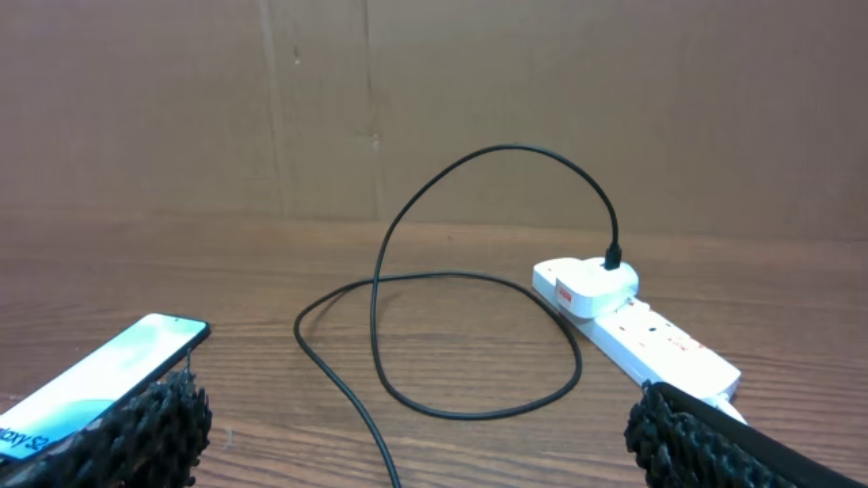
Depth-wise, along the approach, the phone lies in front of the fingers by 23.5 centimetres.
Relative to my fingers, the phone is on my left.
